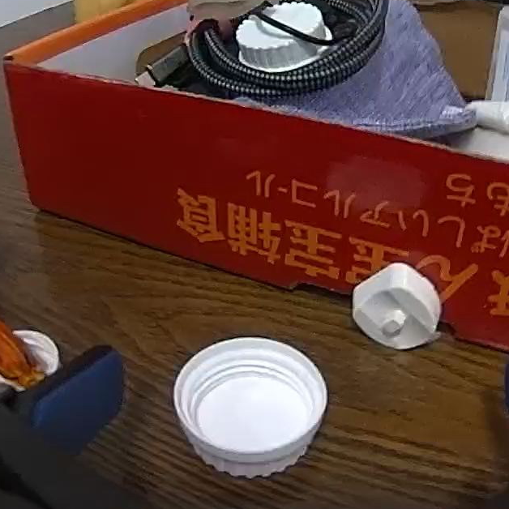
Rotate this picture by 180°. Which side is the white plug on relative to the upturned white cap at x=250, y=404, right or left?
Options: left | right
left
Which side of the white plug do I nudge, left or right, so it ends up farther from the middle of the image?
Options: left | right
left
